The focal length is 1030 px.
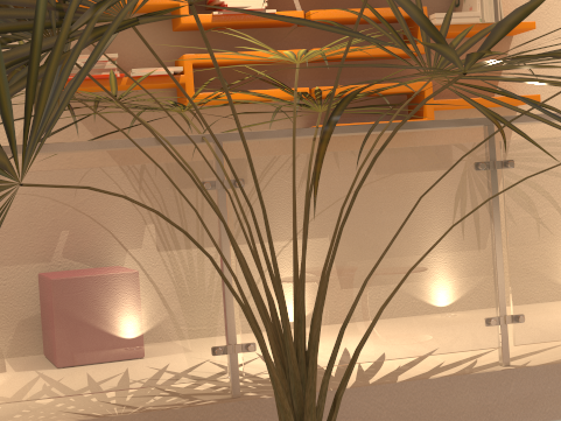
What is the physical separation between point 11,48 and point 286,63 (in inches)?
102

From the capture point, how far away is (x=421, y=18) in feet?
5.52

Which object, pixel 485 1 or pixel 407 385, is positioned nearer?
pixel 407 385

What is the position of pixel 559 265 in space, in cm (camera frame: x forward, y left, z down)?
(382, -100, 20)

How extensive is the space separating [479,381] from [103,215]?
4.75ft

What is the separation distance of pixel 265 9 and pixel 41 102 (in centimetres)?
320

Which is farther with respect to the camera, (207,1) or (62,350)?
(207,1)

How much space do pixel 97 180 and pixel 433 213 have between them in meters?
1.19

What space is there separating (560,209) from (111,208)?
5.35 feet

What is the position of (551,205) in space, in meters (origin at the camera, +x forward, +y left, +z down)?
(3.81, -0.97, -0.02)

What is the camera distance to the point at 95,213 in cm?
335

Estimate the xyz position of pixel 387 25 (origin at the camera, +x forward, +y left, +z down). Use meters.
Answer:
(3.50, -0.36, -0.62)

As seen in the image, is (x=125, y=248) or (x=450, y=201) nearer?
(x=125, y=248)

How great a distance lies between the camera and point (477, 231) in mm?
3730

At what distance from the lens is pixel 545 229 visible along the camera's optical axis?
12.5ft

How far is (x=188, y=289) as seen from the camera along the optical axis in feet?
11.3

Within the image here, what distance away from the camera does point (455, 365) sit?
3863mm

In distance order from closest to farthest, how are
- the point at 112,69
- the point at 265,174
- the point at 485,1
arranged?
1. the point at 265,174
2. the point at 112,69
3. the point at 485,1

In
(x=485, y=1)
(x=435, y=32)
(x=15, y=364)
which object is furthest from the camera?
(x=485, y=1)

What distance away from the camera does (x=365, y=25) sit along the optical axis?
16.8ft

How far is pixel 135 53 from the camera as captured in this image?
4.81m

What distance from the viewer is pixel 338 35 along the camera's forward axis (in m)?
5.09

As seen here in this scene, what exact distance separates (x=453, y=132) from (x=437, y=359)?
161cm
